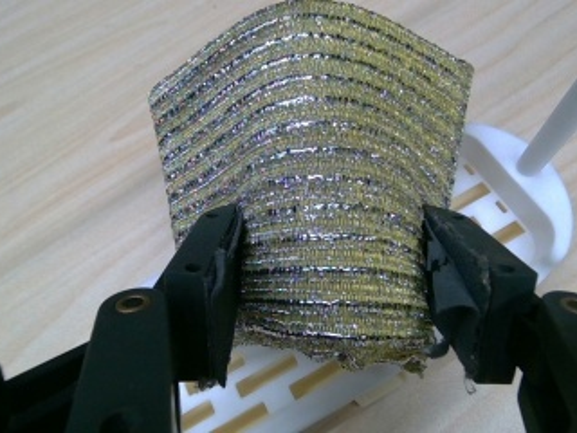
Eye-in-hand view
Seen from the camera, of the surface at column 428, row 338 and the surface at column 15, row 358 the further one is the surface at column 15, row 358.
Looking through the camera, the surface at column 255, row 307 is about 8.9 cm away.
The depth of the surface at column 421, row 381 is 13.3 cm.
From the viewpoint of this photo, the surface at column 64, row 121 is 20.0 cm away.
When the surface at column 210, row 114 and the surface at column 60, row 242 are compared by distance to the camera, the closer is the surface at column 210, row 114.
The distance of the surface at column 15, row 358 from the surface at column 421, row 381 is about 15.9 cm.
